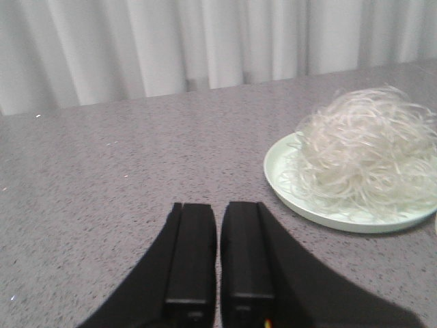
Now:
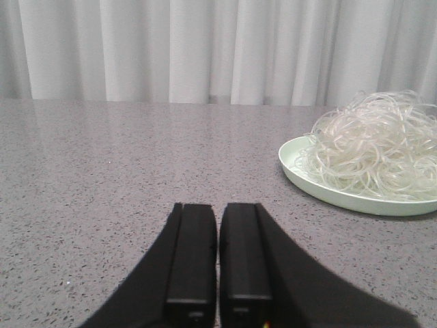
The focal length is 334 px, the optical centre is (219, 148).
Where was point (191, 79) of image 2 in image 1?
[165, 69]
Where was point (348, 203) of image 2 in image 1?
[338, 225]
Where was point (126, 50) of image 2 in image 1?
[90, 48]
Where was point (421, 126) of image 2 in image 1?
[405, 128]
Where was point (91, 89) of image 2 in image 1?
[61, 92]
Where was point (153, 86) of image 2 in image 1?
[127, 80]
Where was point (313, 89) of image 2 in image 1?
[294, 59]
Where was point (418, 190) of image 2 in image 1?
[406, 199]
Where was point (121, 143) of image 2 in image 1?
[103, 168]
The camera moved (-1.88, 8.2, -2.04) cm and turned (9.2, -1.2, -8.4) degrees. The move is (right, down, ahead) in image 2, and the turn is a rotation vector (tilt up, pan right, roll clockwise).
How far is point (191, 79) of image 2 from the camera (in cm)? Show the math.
Match in image 1: (165, 69)
Lens distortion: small
Corrected for the turn = (165, 69) rotated by (-9.2, 1.2, 8.4) degrees = (181, 118)
Disparity in y = 118 - 79 = 39 px
Pixels from centre = 118 - 148 = -30 px
Depth = (focal length · move down - pixels from centre · move ahead) / disparity = (334 · 8.2 - (-30) · (-2.04)) / 39 = (2738.8 - 61.2) / 39 = 2677.6 / 39 = 68.7 cm
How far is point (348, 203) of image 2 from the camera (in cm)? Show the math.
Match in image 1: (338, 225)
Lens distortion: small
Corrected for the turn = (338, 225) rotated by (-9.2, 1.2, 8.4) degrees = (336, 303)
Disparity in y = 303 - 203 = 100 px
Pixels from centre = 303 - 148 = 155 px
Depth = (focal length · move down - pixels from centre · move ahead) / disparity = (334 · 8.2 - 155 · (-2.04)) / 100 = (2738.8 - (-316.2)) / 100 = 3055 / 100 = 30.6 cm
